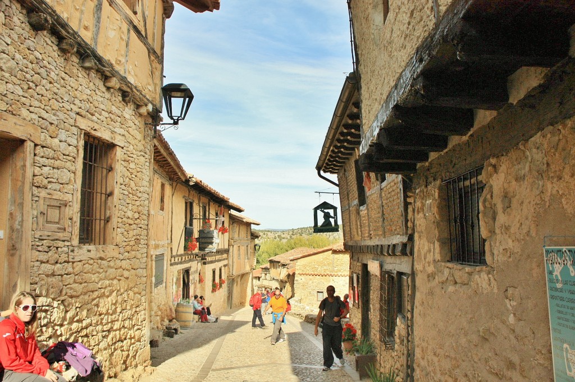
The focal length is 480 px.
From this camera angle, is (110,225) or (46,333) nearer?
(46,333)

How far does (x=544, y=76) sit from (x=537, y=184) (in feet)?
2.37

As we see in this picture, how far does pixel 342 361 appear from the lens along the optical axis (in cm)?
964

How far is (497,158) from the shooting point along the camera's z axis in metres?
3.86

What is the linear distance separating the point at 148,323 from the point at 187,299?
8.15 metres

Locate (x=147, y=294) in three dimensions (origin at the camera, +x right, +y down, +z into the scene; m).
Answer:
(-2.54, 1.88, 8.63)

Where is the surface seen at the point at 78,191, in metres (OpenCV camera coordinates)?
(-2.79, 0.00, 6.36)

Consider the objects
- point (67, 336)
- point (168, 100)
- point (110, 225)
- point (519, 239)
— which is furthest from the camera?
point (168, 100)

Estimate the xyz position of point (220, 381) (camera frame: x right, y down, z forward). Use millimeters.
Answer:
(-1137, 3236, 8070)

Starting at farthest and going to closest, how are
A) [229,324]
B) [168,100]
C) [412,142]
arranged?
1. [229,324]
2. [168,100]
3. [412,142]

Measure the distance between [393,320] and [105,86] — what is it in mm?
6158

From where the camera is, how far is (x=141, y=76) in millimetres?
8312

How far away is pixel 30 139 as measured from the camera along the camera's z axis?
5.34 metres

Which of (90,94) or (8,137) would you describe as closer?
(8,137)

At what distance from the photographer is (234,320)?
19.0m

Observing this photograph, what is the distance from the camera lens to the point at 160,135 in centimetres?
1029

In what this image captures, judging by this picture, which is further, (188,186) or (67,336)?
(188,186)

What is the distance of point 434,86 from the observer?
11.5 feet

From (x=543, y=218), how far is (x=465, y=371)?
197cm

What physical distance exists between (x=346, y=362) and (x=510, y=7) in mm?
8984

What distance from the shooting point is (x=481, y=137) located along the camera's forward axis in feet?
13.8

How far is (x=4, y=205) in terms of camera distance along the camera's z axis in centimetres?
518

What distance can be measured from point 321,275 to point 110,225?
70.4ft
